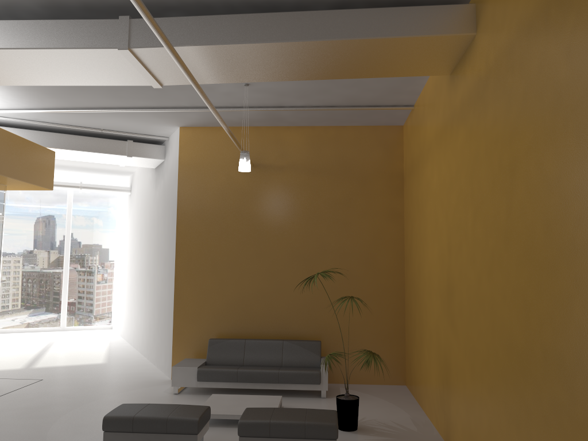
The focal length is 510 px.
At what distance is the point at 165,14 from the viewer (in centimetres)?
518

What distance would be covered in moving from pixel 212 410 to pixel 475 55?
5.06 meters

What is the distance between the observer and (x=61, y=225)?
15.6 metres

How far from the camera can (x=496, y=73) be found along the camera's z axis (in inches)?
161

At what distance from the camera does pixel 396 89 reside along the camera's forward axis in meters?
7.24

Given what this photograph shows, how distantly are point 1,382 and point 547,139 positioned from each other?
896 cm

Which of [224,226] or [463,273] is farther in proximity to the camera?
[224,226]

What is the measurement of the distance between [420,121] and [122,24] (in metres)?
4.35

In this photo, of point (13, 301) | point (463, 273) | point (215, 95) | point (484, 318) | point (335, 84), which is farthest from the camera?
point (13, 301)

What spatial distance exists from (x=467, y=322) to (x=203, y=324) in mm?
5246

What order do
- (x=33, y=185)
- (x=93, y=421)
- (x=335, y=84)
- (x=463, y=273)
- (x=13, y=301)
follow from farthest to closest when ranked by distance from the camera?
(x=13, y=301)
(x=33, y=185)
(x=335, y=84)
(x=93, y=421)
(x=463, y=273)

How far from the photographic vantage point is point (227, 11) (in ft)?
16.7

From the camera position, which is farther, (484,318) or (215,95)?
(215,95)

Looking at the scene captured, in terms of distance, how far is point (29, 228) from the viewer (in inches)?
601

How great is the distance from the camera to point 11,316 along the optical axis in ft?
48.8

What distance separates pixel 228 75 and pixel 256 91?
185 cm

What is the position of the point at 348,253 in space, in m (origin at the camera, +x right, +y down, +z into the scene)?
(0.95, 0.58, 8.88)

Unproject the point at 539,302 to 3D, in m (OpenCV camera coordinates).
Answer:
(1.57, 0.53, 3.25)

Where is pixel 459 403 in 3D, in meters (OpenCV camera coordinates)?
(1.68, 1.86, 5.17)

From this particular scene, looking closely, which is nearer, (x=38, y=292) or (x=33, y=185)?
(x=33, y=185)

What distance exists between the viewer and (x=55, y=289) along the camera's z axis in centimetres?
1543

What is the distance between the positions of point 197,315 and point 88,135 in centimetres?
419

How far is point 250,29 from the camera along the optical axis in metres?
4.79
